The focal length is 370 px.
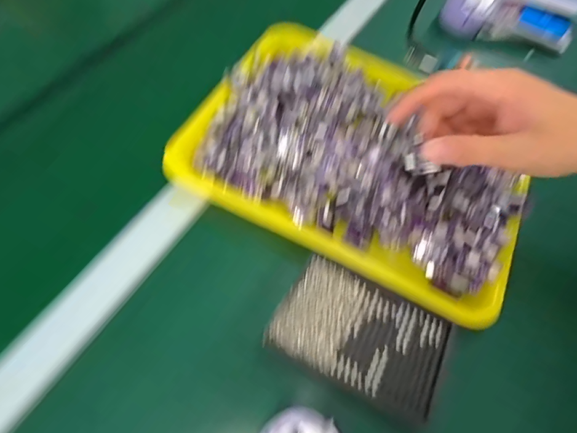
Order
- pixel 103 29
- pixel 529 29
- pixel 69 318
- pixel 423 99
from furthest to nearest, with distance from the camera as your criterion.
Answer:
pixel 103 29 → pixel 529 29 → pixel 69 318 → pixel 423 99

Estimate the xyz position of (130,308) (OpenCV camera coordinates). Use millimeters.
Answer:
(-203, 118, 481)

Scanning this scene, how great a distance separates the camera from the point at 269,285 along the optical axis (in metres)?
0.550

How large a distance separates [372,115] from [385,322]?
22.4 centimetres

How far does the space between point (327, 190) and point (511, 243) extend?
0.580 feet

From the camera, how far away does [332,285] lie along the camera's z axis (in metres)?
0.325

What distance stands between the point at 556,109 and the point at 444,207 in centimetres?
13.5

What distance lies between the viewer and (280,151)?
0.367 meters

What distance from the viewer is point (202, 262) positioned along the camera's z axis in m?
0.537

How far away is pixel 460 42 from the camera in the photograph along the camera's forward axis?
555 millimetres

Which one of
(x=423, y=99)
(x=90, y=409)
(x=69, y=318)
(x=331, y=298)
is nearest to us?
(x=423, y=99)

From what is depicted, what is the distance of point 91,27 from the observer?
0.929 metres

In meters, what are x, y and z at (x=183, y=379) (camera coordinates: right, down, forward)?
(-0.131, 0.203, 0.465)

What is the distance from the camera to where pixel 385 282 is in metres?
0.319

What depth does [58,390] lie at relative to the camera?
388mm

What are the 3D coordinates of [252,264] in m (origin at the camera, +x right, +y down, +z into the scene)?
(-0.053, 0.070, 0.552)

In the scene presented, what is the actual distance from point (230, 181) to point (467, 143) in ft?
0.712

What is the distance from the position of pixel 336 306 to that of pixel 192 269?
27.8 cm

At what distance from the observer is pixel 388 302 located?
325 mm

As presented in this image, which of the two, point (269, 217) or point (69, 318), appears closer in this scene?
point (269, 217)

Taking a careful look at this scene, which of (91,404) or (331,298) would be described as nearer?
(331,298)

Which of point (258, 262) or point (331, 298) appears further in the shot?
point (258, 262)

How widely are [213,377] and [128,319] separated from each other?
0.132 meters
